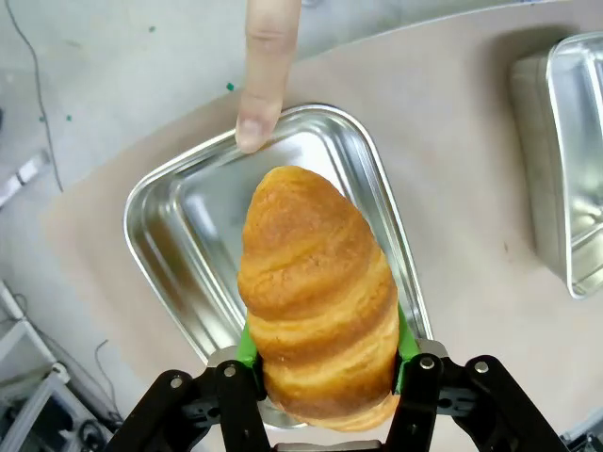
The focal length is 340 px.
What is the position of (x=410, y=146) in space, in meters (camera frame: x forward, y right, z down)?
(0.204, 0.068, -0.053)

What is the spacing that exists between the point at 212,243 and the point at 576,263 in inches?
11.31

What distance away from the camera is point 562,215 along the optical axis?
17.2 cm

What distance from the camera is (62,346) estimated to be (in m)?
1.252

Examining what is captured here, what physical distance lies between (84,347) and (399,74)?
63.44 inches

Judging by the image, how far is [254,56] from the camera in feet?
0.376

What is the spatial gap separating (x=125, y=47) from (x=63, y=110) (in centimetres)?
31.8

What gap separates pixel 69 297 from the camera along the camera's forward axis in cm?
117.5

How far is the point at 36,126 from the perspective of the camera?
0.946 m

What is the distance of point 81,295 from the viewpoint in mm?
226

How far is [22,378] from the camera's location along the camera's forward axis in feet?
3.898

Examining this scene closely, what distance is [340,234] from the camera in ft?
0.333

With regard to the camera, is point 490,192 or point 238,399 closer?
point 238,399

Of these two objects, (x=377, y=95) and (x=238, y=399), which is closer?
(x=238, y=399)

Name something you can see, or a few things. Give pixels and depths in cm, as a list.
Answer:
- container (170, 202): 19.8 cm
- bread (318, 298): 9.9 cm

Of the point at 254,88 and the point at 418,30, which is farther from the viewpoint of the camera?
the point at 418,30

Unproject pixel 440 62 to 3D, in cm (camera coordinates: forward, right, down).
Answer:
(18.6, 8.8, -10.6)

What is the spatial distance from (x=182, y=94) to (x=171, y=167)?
97.1 cm
